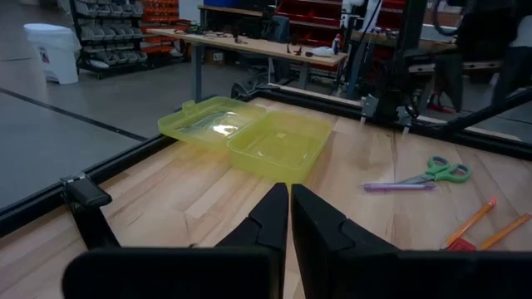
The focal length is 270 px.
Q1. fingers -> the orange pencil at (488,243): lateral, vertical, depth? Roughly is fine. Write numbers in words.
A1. two hundred seventy-seven millimetres to the right / one hundred seventy-five millimetres down / one hundred ninety millimetres forward

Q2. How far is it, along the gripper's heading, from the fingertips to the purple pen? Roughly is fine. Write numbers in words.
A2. two hundred ninety-one millimetres

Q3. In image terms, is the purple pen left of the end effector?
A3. no

